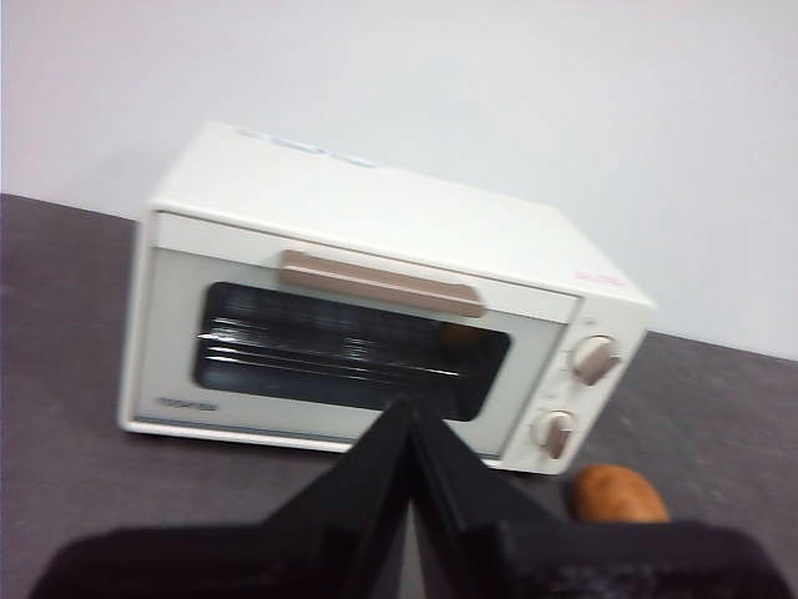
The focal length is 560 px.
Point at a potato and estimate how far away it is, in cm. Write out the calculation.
Location: (619, 494)
Edges: (570, 493), (658, 493)
Span in the image = 658 - 570 = 88 px
Physical span: about 7.1 cm
Depth = focal length * physical span / span in the image = 560 * 7.1 / 88 = 45.2 cm
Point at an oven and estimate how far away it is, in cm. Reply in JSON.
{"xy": [374, 313], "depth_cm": 39.2}
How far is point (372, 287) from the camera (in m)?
0.349
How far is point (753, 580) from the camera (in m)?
0.051
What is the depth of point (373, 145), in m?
0.738
